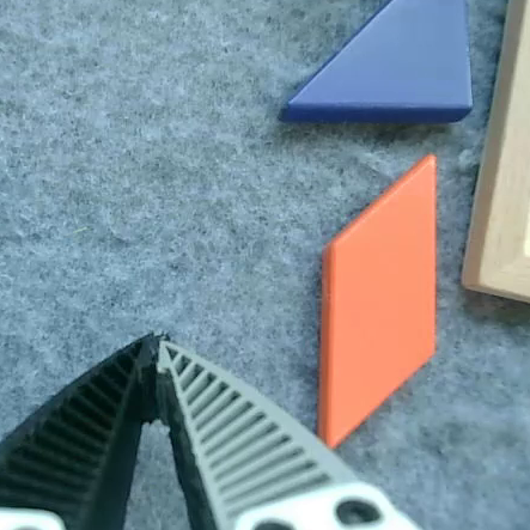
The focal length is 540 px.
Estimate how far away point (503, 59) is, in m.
0.137
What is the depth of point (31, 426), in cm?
9.5
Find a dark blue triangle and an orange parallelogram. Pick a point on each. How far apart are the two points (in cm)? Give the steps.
Dark blue triangle: at (401, 71), depth ≈ 13.1 cm
Orange parallelogram: at (377, 322), depth ≈ 12.7 cm
Difference across the image ≈ 6.1 cm
Depth difference = 13.1 - 12.7 = 0.4 cm
Total distance = sqrt(difference across the image^2 + depth difference^2) = sqrt(6.1^2 + 0.4^2) = 6.1 cm
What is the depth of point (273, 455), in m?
0.088
